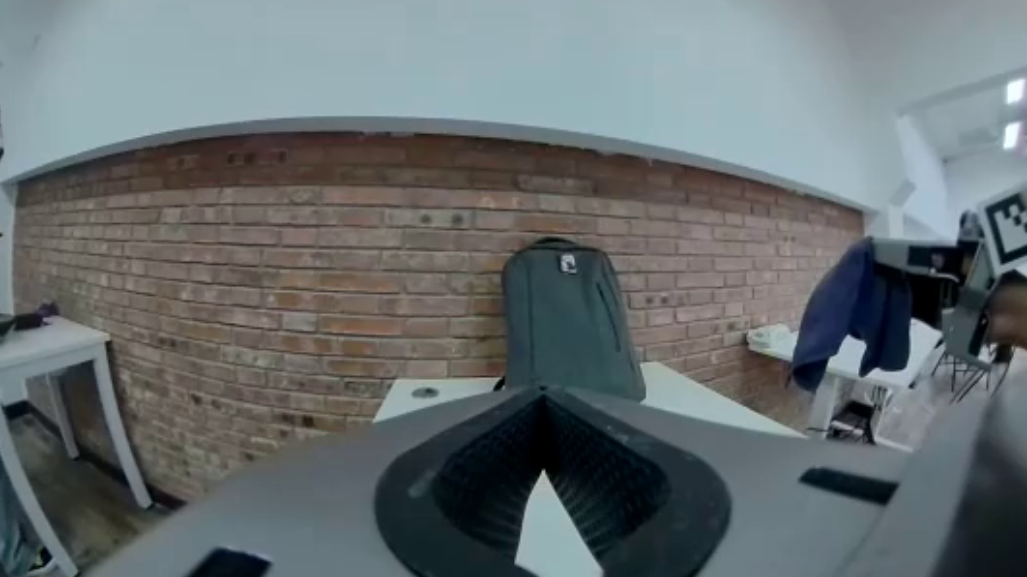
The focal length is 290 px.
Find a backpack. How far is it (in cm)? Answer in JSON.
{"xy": [565, 318], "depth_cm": 59.2}
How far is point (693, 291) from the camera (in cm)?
93.5
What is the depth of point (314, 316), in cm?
67.4
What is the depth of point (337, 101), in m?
0.577
